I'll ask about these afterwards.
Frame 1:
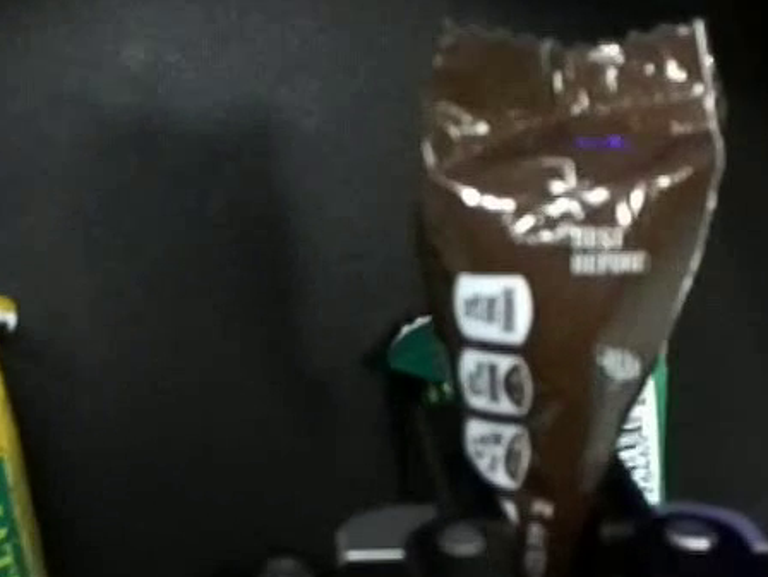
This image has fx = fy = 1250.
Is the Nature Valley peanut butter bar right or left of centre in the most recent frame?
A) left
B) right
B
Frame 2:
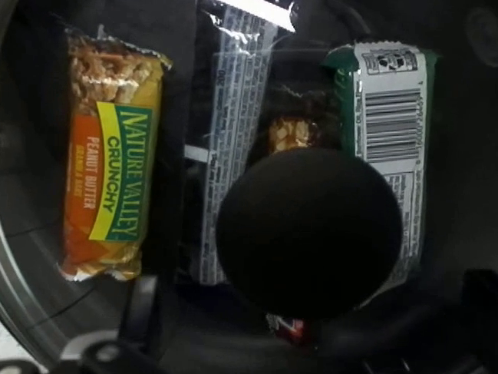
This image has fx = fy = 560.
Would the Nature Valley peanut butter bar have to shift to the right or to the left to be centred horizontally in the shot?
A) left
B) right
B
